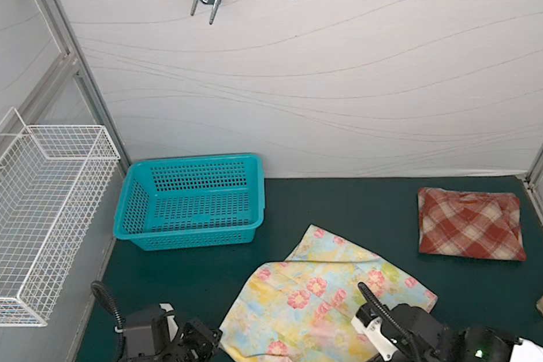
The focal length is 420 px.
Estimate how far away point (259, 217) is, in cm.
102.0
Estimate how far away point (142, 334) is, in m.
0.60
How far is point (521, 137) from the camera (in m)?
1.18
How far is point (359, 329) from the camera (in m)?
0.70
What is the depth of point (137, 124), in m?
1.13
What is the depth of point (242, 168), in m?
1.17
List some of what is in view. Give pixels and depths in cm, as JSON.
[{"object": "red plaid skirt", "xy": [472, 223], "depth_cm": 110.3}, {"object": "teal plastic basket", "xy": [214, 201], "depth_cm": 118.8}, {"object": "white wire basket", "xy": [6, 242], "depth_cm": 70.1}]
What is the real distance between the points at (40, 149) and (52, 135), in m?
0.05
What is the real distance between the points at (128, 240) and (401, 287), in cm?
65.9
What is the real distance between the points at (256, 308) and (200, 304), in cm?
12.6
